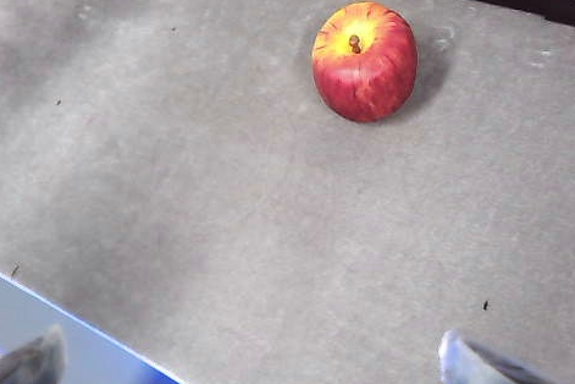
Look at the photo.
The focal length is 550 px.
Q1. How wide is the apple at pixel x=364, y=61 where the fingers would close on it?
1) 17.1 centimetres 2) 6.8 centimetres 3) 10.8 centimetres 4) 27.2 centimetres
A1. 2

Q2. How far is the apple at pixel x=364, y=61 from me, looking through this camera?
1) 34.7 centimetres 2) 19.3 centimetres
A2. 1

